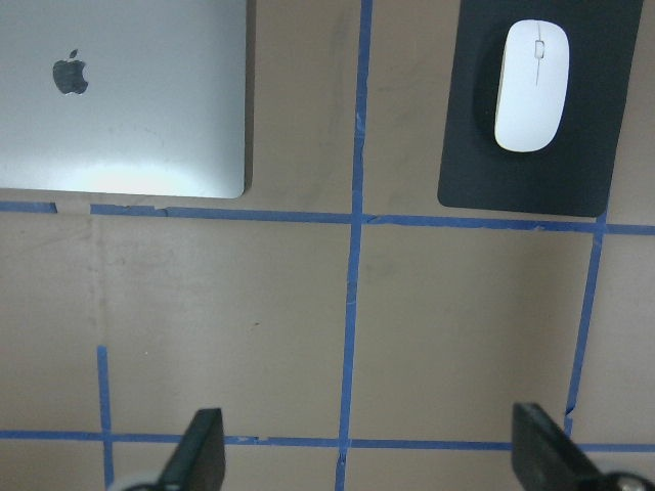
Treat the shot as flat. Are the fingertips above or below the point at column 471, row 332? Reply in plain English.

In the shot, the fingertips are below the point at column 471, row 332.

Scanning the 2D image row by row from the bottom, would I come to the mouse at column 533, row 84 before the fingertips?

No.

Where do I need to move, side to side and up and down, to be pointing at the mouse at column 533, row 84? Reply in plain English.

Shift 16.4cm right and 16.9cm up.

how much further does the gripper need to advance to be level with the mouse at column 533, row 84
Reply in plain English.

Approx. 27.3cm.

